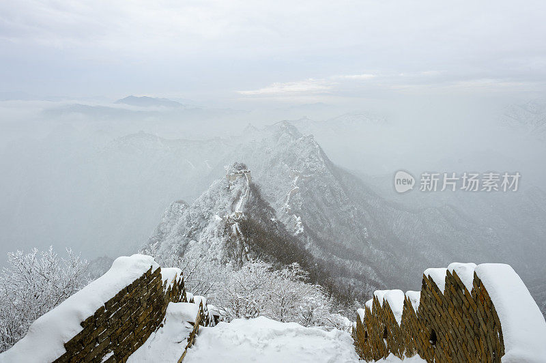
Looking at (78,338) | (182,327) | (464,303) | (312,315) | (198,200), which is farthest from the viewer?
(198,200)

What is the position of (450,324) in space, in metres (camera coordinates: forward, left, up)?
(3.08, -1.97, -1.59)

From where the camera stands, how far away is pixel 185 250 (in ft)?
131

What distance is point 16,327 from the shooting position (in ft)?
28.2

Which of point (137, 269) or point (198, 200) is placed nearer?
point (137, 269)

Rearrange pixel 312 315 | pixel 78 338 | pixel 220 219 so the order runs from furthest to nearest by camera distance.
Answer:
pixel 220 219
pixel 312 315
pixel 78 338

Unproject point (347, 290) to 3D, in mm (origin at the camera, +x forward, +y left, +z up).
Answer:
(44781, -12080, -17596)

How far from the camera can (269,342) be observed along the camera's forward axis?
5.61 metres

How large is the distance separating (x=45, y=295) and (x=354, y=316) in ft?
71.9

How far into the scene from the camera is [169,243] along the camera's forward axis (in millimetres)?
46188

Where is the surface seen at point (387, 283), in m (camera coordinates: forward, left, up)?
(73.25, -30.23, -26.98)

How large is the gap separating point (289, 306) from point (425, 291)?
10660mm

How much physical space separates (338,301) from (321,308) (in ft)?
67.2

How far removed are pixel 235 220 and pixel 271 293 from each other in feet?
80.2

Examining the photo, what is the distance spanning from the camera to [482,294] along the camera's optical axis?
8.30ft

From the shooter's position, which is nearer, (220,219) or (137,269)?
(137,269)

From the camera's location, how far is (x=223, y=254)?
29.5 metres

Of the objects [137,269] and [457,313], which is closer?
[457,313]

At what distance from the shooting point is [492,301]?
236 centimetres

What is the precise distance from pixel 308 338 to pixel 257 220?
123 ft

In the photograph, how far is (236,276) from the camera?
14.7 m

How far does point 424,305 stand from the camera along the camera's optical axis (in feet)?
12.4

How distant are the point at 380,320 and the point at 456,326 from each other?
248cm
